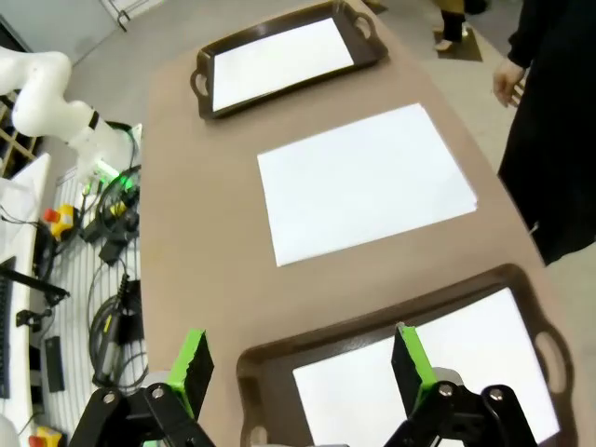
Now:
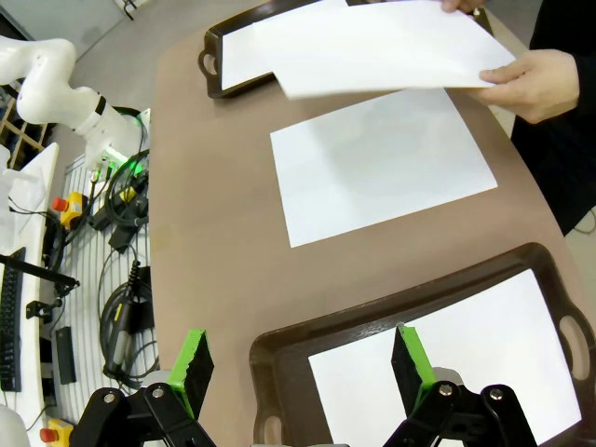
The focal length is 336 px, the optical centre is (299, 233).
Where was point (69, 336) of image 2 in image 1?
[58, 345]
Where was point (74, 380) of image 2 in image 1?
[62, 388]
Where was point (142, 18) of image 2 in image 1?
[136, 29]
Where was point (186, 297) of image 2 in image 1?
[176, 311]
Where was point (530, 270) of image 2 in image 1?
[507, 289]
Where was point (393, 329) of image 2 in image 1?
[374, 344]
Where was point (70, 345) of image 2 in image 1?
[59, 354]
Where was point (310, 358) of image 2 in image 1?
[294, 371]
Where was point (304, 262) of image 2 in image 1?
[290, 280]
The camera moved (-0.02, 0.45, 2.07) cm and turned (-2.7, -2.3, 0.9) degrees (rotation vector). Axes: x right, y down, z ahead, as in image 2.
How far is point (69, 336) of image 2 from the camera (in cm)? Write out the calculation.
Same point in image 1: (58, 345)
Lens distortion: too large to triangulate
Depth by eye ≈ 71.2 cm
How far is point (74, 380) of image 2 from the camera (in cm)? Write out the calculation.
Same point in image 1: (62, 388)
Lens distortion: too large to triangulate
Depth by eye ≈ 65.3 cm
